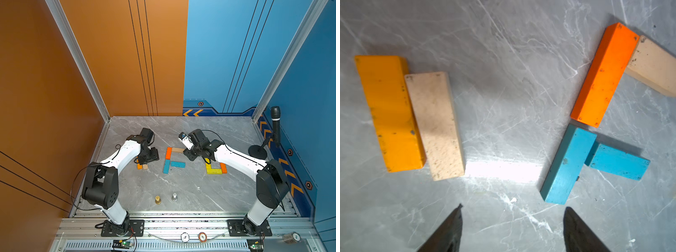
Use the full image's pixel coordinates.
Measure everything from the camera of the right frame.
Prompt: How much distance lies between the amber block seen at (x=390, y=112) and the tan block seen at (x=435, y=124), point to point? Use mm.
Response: Approx. 33 millimeters.

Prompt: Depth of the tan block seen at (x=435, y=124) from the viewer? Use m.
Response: Approx. 0.128 meters.

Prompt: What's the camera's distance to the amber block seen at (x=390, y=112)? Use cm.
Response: Approx. 11.8 centimeters.

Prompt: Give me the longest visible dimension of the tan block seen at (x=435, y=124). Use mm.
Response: Approx. 88 millimeters.

